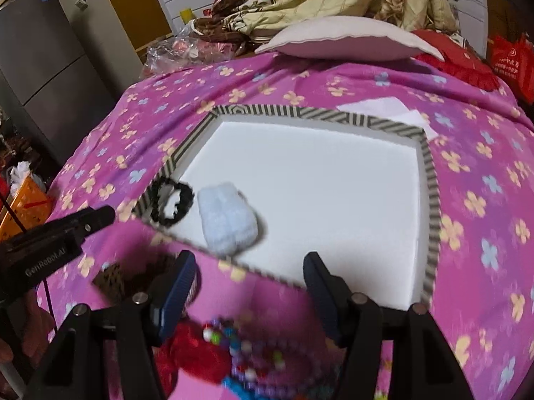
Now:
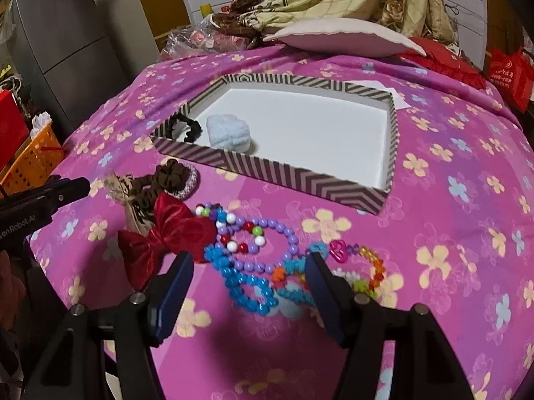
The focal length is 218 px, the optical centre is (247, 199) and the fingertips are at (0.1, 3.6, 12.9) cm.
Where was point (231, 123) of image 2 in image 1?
[231, 213]
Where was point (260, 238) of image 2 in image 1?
[280, 364]
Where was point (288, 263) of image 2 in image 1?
[311, 388]
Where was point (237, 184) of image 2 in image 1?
[247, 287]
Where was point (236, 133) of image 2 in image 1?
[240, 228]
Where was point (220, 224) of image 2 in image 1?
[234, 351]
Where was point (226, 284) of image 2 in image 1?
out of view
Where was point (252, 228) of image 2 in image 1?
[271, 354]
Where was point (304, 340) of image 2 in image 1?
out of view
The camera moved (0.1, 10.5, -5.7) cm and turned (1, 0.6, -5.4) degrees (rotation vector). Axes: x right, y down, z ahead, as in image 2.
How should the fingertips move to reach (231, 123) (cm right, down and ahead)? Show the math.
In image 1: (231, 213)
Lens distortion: small
Without the rotation = (231, 213) rotated by (-1, -0.6, 5.4) degrees = (227, 215)
Disparity in y = 215 − 123 = 92 px
Pixels from centre = 215 − 199 = 16 px
Depth = (focal length × move down − pixels from centre × move ahead) / disparity = (218 × 10.5 − 16 × (-5.7)) / 92 = (2289 − (-91.2)) / 92 = 2380.2 / 92 = 25.9 cm
Right of the camera ≈ -1.9 cm
Down from the camera ≈ -9.4 cm
From the fingertips = (right, down, depth) − fingertips = (-1.9, -9.4, 25.9) − (0.1, 3.6, 12.9) = (-2.0, -13.0, 13.0) cm
Would closing now pinch that exact spot? no
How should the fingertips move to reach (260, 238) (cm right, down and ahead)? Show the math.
In image 1: (280, 364)
Lens distortion: too large to triangulate
Estimated depth ≈ 19.4 cm
Right of the camera = (x − centre x) × depth / focal length = (260 − 247) × 19.4 / 218 = 1.2 cm
Down from the camera = (y − centre y) × depth / focal length = (238 − 199) × 19.4 / 218 = 3.5 cm
From the fingertips = (right, down, depth) − fingertips = (1.2, 3.5, 19.4) − (0.1, 3.6, 12.9) = (1.1, -0.1, 6.5) cm
Would closing now pinch that exact spot? no
